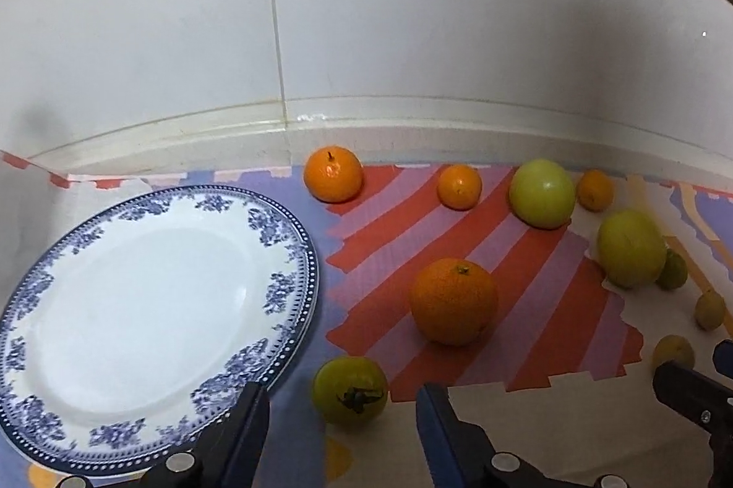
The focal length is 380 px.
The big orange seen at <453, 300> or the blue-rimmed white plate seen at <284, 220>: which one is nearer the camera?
That's the big orange.
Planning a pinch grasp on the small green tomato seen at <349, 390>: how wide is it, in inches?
I'd say 1.2 inches.
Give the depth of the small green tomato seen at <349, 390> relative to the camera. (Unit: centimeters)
Depth: 13.8 centimeters.
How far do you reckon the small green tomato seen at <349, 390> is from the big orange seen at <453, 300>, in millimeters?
I'd say 61 millimeters.
